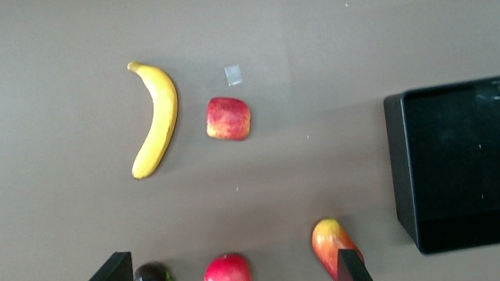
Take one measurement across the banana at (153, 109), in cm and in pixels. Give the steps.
True span ≈ 16.2 cm
Edge pixels: (151, 66), (156, 167)
Span in the image = sqrt((156 - 151)^2 + (167 - 66)^2) = 101 px
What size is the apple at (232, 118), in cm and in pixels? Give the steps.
True span ≈ 6.5 cm
Edge pixels: (206, 118), (250, 118)
Span in the image = 250 - 206 = 44 px
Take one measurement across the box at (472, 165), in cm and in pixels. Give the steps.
True span ≈ 25.4 cm
Edge pixels: (461, 83), (484, 245)
Span in the image = sqrt((484 - 461)^2 + (245 - 83)^2) = 164 px
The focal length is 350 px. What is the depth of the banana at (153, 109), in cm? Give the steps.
Distance = focal length * true span / span in the image = 350 * 16.2 / 101 = 56.1 cm
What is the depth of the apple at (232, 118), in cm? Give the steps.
Distance = focal length * true span / span in the image = 350 * 6.5 / 44 = 51.7 cm
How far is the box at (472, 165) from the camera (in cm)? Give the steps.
Distance = focal length * true span / span in the image = 350 * 25.4 / 164 = 54.2 cm
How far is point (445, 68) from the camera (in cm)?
57.3
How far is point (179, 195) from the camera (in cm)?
59.4
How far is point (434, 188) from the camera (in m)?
0.587
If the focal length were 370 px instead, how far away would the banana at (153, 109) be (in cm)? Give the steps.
Distance = focal length * true span / span in the image = 370 * 16.2 / 101 = 59.3 cm
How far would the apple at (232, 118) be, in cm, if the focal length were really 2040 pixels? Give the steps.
Distance = focal length * true span / span in the image = 2040 * 6.5 / 44 = 301.4 cm
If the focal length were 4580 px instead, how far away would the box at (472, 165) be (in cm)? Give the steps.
Distance = focal length * true span / span in the image = 4580 * 25.4 / 164 = 709.3 cm
